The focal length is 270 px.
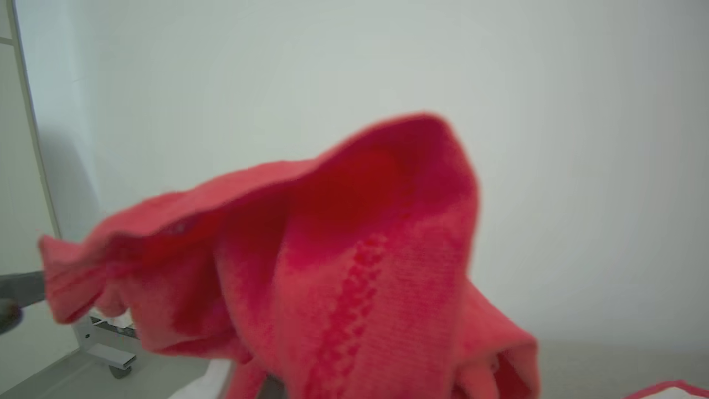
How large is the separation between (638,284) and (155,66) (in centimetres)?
113.2

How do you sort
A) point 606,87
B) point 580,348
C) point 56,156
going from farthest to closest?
point 56,156 → point 580,348 → point 606,87

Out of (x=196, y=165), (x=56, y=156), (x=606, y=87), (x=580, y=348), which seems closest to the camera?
(x=606, y=87)

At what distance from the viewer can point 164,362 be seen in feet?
2.660

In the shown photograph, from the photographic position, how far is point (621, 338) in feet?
1.634

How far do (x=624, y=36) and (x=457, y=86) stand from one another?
256 mm

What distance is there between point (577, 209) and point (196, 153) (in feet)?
2.719

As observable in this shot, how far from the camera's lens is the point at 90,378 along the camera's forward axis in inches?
29.57

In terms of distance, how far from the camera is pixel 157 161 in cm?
70.6

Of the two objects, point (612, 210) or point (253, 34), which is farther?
point (253, 34)

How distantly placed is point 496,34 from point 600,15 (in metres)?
0.154

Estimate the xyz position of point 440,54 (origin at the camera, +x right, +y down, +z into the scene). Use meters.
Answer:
(0.156, -0.295, 0.466)

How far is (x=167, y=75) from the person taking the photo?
2.073ft

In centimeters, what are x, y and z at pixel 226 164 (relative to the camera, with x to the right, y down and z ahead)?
(-30.4, -13.8, 64.6)

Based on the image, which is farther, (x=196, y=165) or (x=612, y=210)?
(x=196, y=165)

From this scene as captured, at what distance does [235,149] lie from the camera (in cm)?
63.1

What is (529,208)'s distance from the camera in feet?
1.603

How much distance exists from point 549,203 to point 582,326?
264 mm

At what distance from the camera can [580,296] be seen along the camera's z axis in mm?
501

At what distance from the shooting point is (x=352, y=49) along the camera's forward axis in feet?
1.654

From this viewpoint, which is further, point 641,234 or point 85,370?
point 85,370

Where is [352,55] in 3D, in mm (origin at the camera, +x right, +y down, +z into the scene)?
(1, -316, 507)

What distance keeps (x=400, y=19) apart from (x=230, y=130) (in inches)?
16.84
